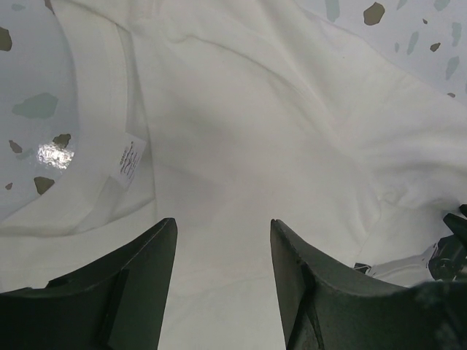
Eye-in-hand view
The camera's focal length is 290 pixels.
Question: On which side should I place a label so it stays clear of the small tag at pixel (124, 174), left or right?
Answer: Right

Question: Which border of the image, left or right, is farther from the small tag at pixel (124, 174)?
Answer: Right

